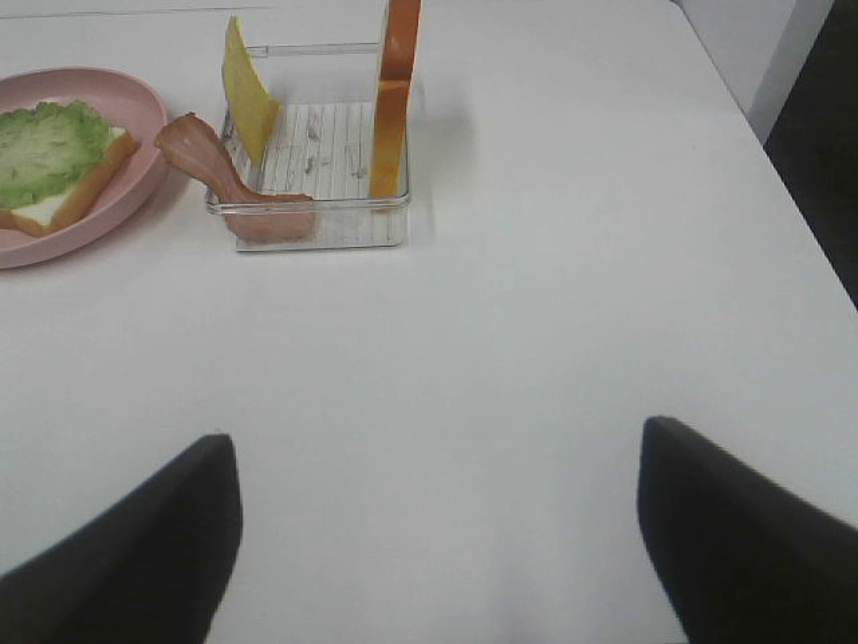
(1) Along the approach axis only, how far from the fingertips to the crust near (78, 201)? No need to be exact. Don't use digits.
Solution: thirty-seven centimetres
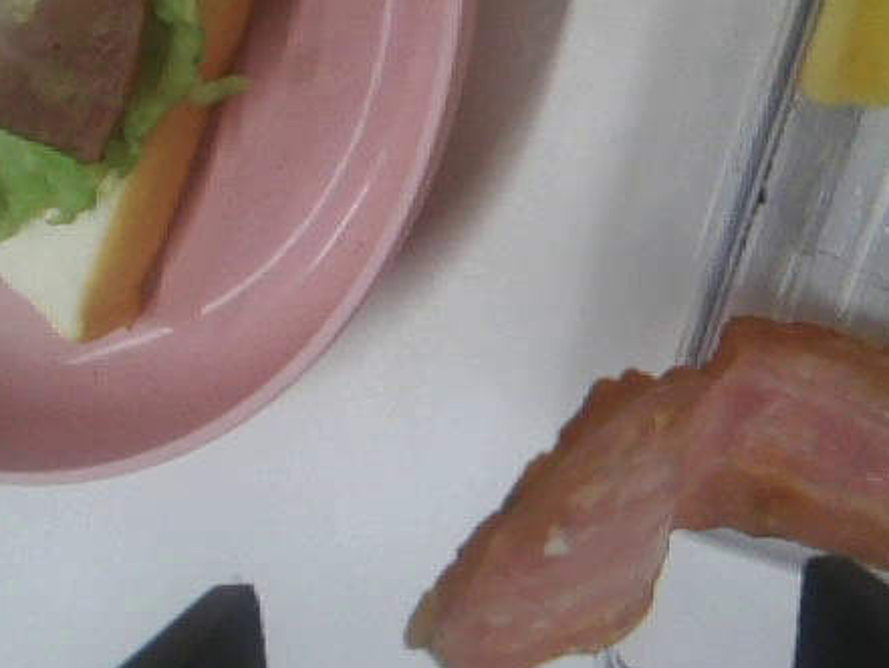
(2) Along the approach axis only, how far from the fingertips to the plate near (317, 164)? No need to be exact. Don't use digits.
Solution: nine centimetres
